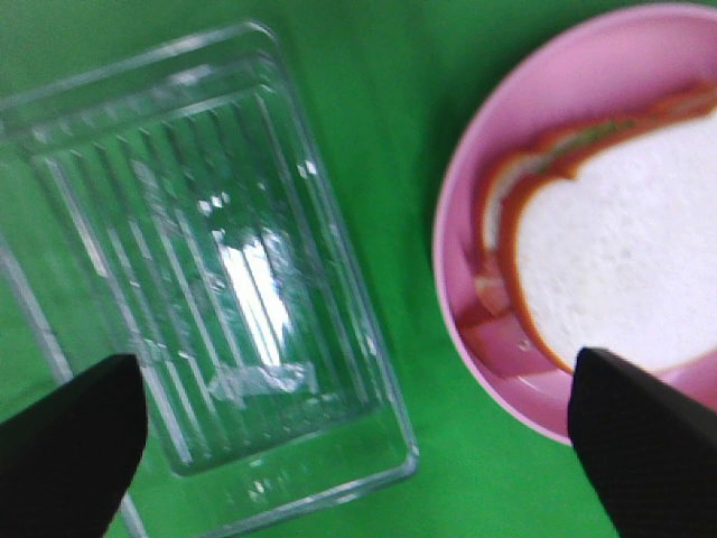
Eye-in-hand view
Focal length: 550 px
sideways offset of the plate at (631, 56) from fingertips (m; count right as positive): 0.127
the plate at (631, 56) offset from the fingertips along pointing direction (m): 0.164
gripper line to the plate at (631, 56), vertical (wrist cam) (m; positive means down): -0.062
